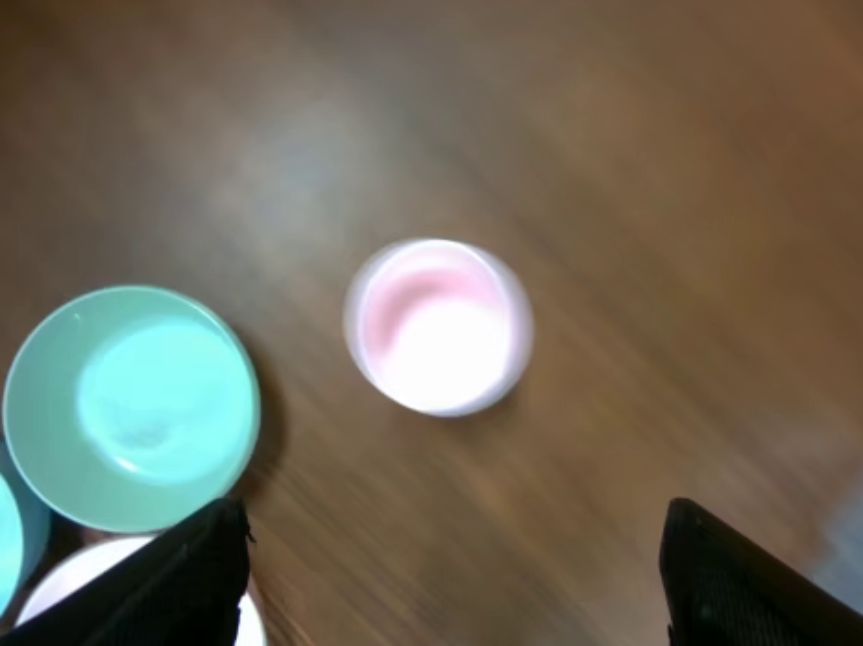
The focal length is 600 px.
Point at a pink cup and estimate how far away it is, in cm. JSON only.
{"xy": [435, 312], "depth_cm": 34.8}
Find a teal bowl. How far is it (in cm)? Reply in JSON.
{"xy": [132, 397], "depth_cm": 33.0}
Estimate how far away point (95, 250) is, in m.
0.33
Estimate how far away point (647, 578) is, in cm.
35.7
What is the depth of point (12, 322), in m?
0.33
